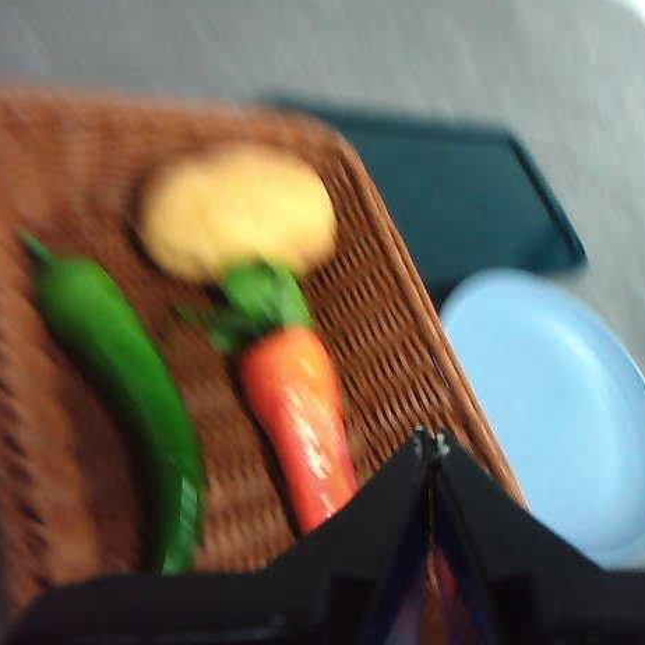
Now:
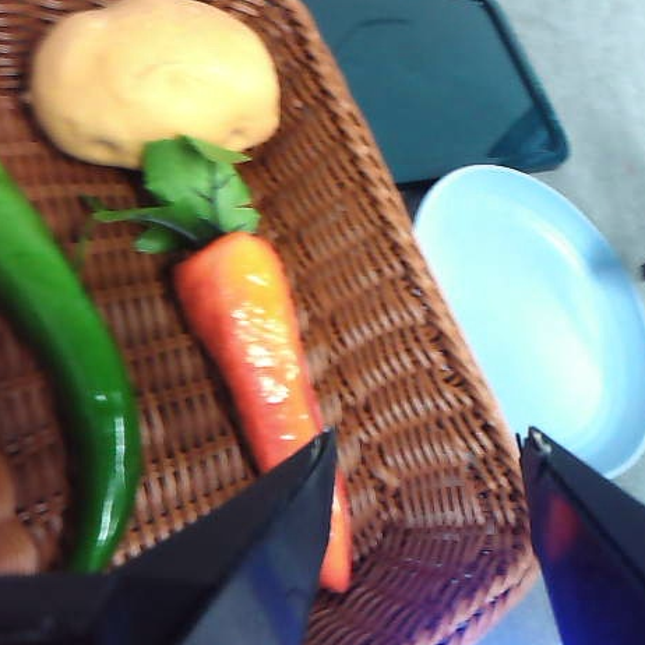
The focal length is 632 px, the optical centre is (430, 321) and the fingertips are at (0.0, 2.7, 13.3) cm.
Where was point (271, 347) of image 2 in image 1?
[317, 425]
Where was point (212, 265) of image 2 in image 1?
[273, 357]
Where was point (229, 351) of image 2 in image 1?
[281, 428]
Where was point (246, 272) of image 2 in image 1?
[300, 362]
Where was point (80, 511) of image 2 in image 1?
[149, 560]
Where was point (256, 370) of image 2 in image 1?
[303, 444]
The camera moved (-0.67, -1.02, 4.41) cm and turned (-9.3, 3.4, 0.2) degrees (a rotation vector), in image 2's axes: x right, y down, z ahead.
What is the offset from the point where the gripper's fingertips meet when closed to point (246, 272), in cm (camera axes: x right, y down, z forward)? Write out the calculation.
Same point in image 1: (300, 362)
Lens distortion: small
Corrected for the turn = (300, 362) rotated by (9.3, -3.4, -0.2) degrees = (260, 260)
Disparity in x = 260 - 246 = 14 px
Pixels from centre = 260 - 430 = -170 px
Depth = (focal length * move right - pixels from centre * move ahead) / disparity = (632 * (-0.67) - (-170) * 4.41) / 14 = (-423.44 - (-749.7)) / 14 = 326.26 / 14 = 23.3 cm
Right of the camera = (x - centre x) * depth / focal length = (246 - 430) * 23.3 / 632 = -6.8 cm
Down from the camera = (y - centre y) * depth / focal length = (272 - 321) * 23.3 / 632 = -1.8 cm
From the fingertips = (right, down, depth) - fingertips = (-6.8, -1.8, 23.3) - (0.0, 2.7, 13.3) = (-6.8, -4.5, 10.0) cm
Would closing now pinch that exact spot? no
